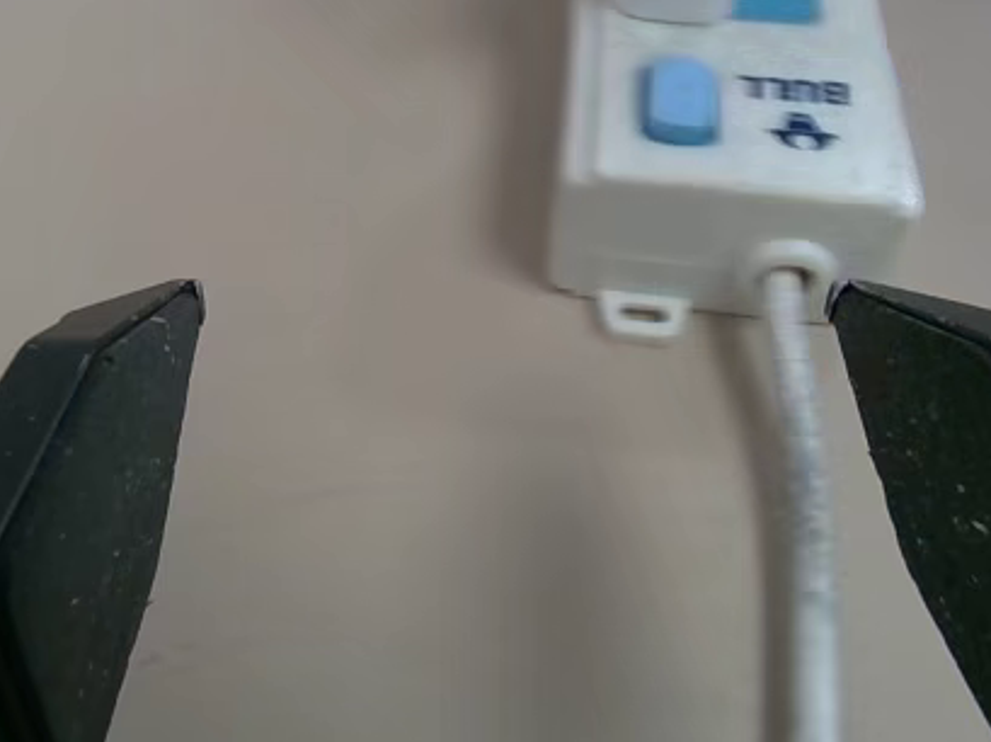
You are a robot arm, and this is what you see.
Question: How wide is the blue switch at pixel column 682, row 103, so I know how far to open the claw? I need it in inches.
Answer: 0.6 inches.

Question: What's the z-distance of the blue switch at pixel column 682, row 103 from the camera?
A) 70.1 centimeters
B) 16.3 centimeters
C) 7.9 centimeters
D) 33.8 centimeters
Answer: B

